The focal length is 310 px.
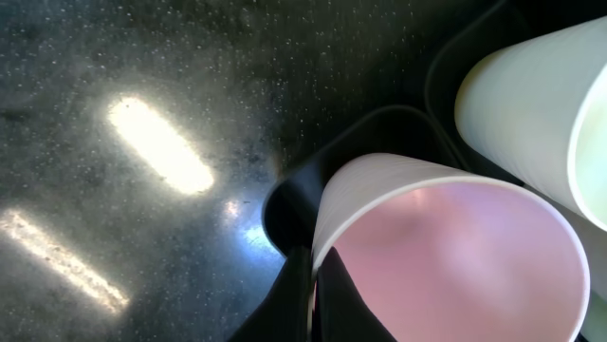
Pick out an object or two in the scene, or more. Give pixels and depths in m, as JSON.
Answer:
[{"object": "pink cup", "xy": [446, 247], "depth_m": 0.133}, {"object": "white cup", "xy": [536, 104], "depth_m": 0.111}]

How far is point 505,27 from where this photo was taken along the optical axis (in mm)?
167

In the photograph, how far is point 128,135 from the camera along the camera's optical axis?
6.35 inches

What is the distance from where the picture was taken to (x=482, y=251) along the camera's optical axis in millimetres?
119

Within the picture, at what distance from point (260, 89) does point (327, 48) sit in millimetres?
42

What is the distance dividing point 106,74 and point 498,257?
0.632ft

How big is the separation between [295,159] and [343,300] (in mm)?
112

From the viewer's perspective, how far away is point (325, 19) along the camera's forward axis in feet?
0.518

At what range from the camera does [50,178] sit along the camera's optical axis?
162 mm

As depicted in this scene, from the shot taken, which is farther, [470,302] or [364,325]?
[470,302]

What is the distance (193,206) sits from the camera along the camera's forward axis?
0.576 feet

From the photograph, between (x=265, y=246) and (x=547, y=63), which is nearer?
(x=547, y=63)

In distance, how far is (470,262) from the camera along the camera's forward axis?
122mm

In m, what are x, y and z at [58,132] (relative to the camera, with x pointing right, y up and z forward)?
(-0.124, 0.020, 0.157)

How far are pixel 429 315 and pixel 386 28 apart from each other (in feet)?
0.456

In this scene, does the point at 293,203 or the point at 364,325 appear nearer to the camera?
the point at 364,325

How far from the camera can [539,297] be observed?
0.100 m

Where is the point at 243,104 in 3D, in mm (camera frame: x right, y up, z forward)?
(-29, 36, 164)
